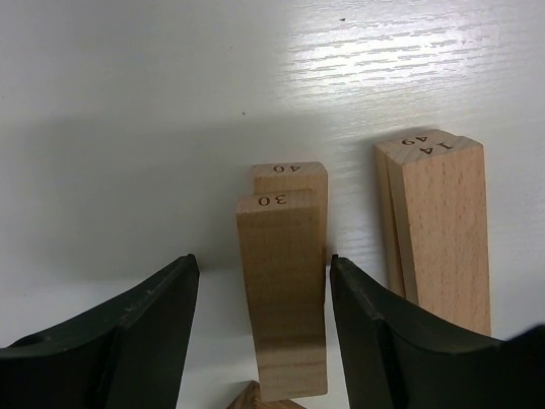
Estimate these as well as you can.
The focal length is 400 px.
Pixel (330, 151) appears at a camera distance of 0.138 metres.
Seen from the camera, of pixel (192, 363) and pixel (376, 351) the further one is pixel (192, 363).
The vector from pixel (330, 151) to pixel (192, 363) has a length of 0.106 metres.
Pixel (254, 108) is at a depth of 0.131 metres.
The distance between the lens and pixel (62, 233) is 0.143 metres.
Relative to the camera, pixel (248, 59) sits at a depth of 0.126 metres.
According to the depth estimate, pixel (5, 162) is 0.133 metres from the camera.
